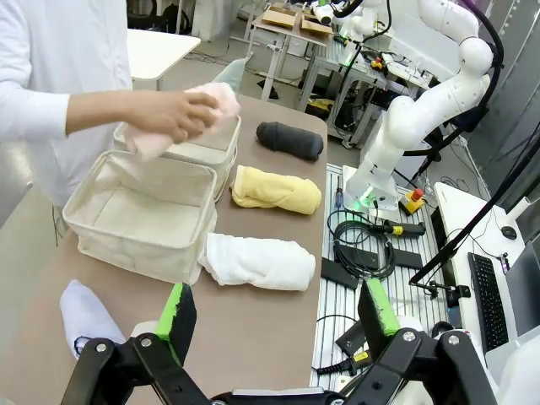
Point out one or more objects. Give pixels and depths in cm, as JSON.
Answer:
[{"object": "keyboard", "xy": [488, 292], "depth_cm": 84.9}, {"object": "red emergency-stop button", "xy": [414, 193], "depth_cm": 109.3}]

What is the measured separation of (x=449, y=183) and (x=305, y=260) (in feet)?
9.014

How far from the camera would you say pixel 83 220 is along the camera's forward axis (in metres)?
0.588

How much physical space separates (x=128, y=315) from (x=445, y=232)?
1134 millimetres

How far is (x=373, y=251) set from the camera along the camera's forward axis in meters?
0.959

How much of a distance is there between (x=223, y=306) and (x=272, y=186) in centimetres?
30.9

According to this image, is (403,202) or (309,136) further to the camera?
(403,202)

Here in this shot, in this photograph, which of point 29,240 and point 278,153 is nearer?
point 278,153

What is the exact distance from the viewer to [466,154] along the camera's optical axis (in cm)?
322.5

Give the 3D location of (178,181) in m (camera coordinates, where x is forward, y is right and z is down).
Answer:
(0.672, -0.204, -0.055)

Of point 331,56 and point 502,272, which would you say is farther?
point 331,56

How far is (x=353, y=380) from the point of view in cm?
65.5

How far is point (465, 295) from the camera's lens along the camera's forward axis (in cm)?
83.8

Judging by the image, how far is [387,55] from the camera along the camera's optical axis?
2206 mm

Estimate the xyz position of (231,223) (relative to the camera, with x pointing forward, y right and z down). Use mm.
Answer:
(729, -89, 41)

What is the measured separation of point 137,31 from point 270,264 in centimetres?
156.5

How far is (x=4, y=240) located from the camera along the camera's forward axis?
131.9 cm

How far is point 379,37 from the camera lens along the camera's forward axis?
221.9 cm
